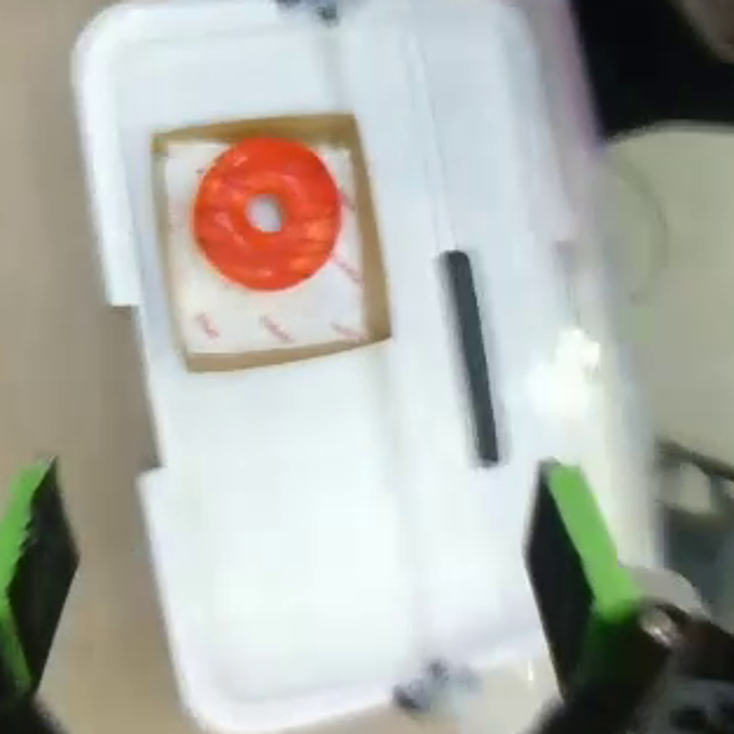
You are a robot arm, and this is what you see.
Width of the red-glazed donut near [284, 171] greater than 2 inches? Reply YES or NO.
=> YES
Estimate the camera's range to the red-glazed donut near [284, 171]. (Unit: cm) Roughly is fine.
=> 49
